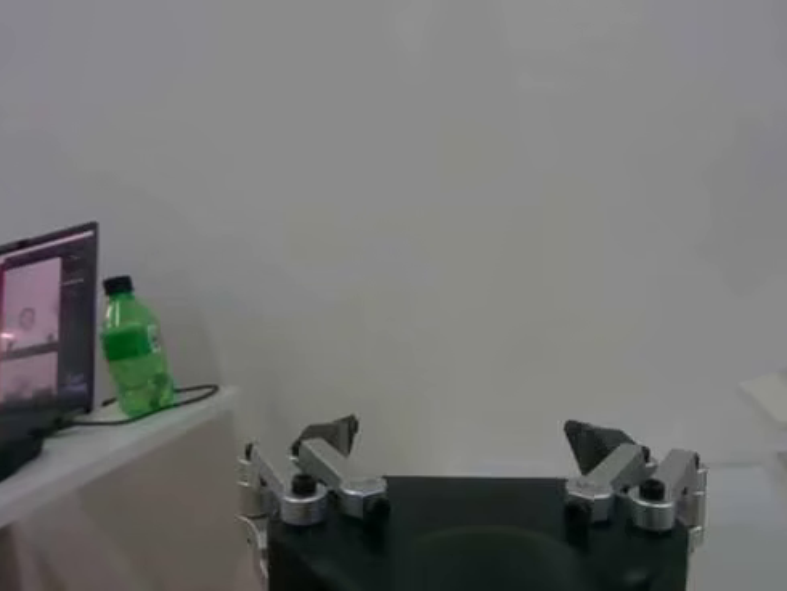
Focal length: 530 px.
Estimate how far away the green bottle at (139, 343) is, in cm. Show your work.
True size ≈ 6.4 cm
Opposite edges: (103, 353), (159, 338)
Size in the image = √((159 − 103)² + (353 − 338)²) = 58 px
Depth = focal length × true size / size in the image = 530 × 6.4 / 58 = 58.5 cm
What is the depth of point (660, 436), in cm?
66.0
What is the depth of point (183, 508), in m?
0.933
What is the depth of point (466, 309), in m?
0.710
